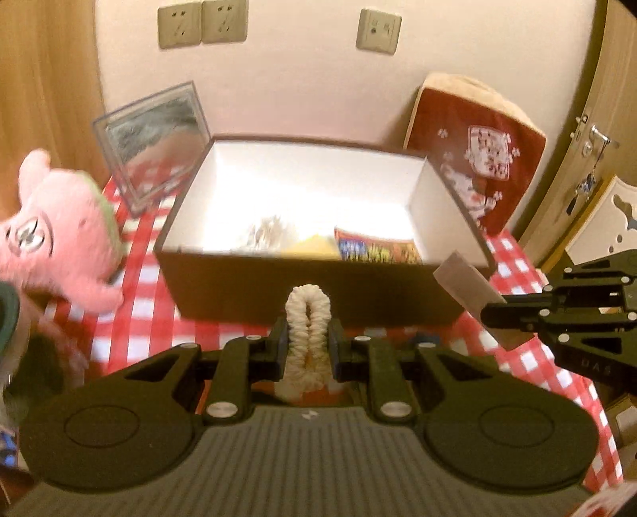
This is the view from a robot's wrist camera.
pixel x=335, y=47 observed depth: 47.3 centimeters
pixel x=223, y=494 observed depth: 3.6 centimeters
pixel x=449, y=69 observed depth: 51.7 centimeters
